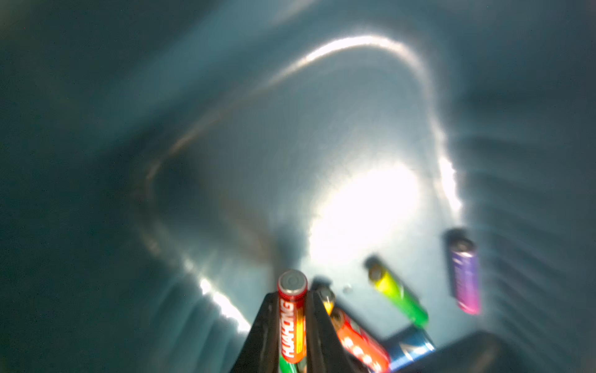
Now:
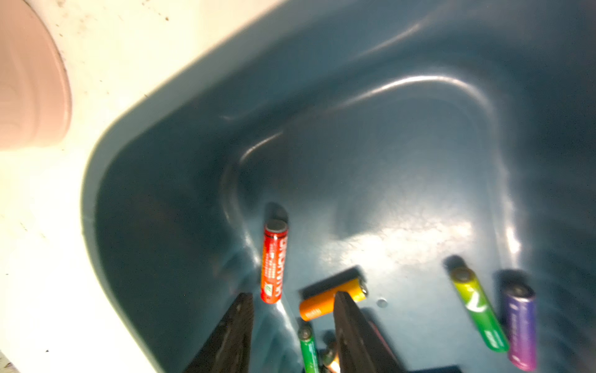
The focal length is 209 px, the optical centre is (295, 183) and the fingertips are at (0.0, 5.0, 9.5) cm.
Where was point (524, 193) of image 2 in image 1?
[461, 153]
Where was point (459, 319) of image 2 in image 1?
[416, 284]
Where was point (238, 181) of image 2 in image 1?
[156, 203]
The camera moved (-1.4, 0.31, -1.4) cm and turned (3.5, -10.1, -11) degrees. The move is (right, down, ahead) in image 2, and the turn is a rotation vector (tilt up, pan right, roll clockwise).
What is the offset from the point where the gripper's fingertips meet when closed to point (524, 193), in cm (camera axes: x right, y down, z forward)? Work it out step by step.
Match in image 1: (461, 153)
Lens distortion: small
Corrected for the turn = (461, 153) rotated by (-3.5, 10.1, 11) degrees = (533, 203)
Parallax in y = 203 - 193 = 10 px
Pixels from centre = 203 - 183 = 20 px
Depth = (focal length × move down - pixels from centre × move ahead) / parallax = (209 × 0.31 - 20 × (-1.4)) / 10 = (64.79 - (-28)) / 10 = 92.79 / 10 = 9.3 cm
Right of the camera = (x - centre x) × depth / focal length = (524 - 295) × 9.3 / 209 = 10.2 cm
Down from the camera = (y - centre y) × depth / focal length = (193 - 183) × 9.3 / 209 = 0.4 cm
From the fingertips = (right, down, depth) - fingertips = (10.2, 0.4, 9.3) - (0.0, 5.0, 9.5) = (10.2, -4.6, -0.2) cm
If I closed now, would that point be between the fingertips? no
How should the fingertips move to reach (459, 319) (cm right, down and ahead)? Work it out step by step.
Match in image 1: (416, 284)
Lens distortion: small
Corrected for the turn = (416, 284) rotated by (-3.5, 10.1, 11) degrees = (449, 343)
Parallax in y = 343 - 319 = 24 px
Pixels from centre = 343 - 183 = 160 px
Depth = (focal length × move down - pixels from centre × move ahead) / parallax = (209 × 0.31 - 160 × (-1.4)) / 24 = (64.79 - (-224)) / 24 = 288.79 / 24 = 12.0 cm
Right of the camera ≈ 9.5 cm
Down from the camera ≈ 7.3 cm
From the fingertips = (right, down, depth) - fingertips = (9.5, 7.3, 12.0) - (0.0, 5.0, 9.5) = (9.5, 2.3, 2.5) cm
If I closed now, would that point be between the fingertips? no
